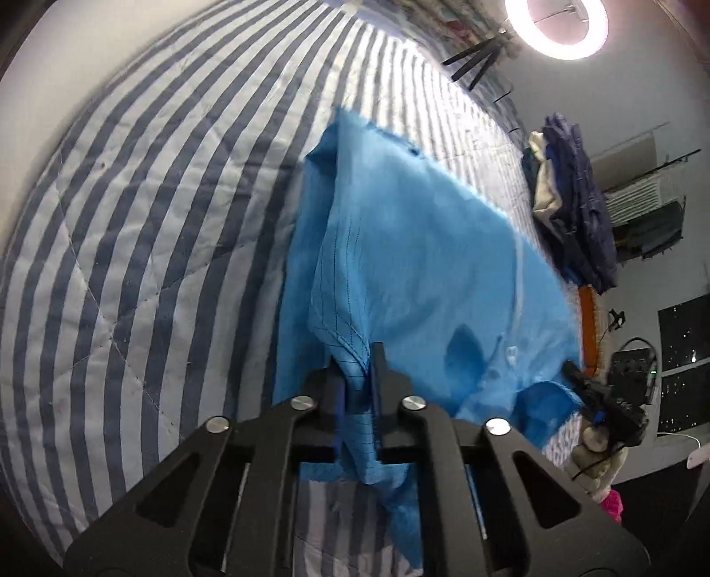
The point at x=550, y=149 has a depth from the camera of 0.414 m.
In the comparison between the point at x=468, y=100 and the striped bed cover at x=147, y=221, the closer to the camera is the striped bed cover at x=147, y=221.
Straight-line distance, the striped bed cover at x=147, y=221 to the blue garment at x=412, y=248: 0.153 m.
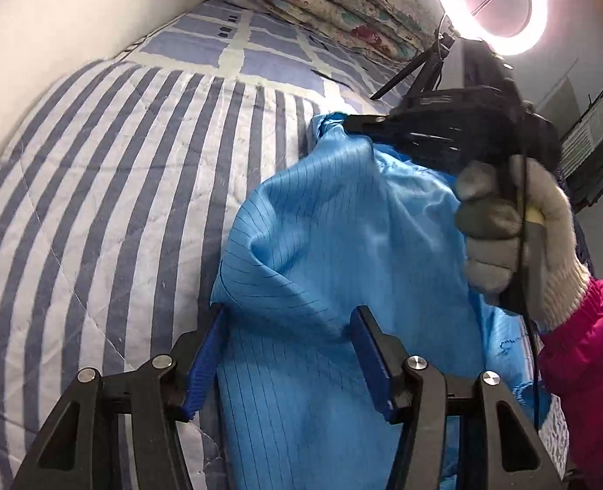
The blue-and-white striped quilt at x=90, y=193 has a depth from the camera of 0.119 m.
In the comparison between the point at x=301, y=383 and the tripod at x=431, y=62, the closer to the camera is the point at x=301, y=383.
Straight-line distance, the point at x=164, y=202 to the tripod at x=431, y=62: 0.474 m.
